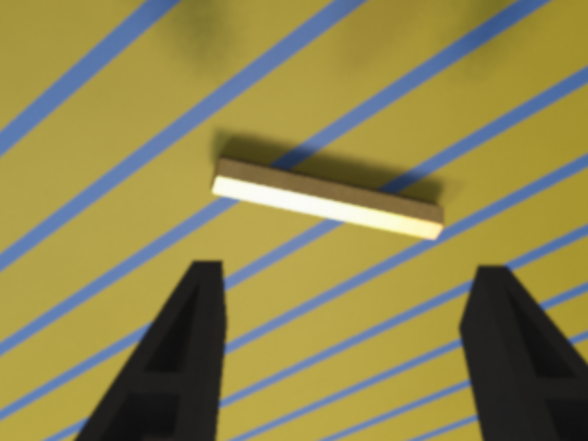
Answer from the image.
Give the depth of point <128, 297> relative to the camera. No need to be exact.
Approx. 16 centimeters
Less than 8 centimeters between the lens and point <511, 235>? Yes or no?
No
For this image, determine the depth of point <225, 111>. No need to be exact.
Approx. 12 centimeters
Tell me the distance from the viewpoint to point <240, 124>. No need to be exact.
Approx. 12 centimeters
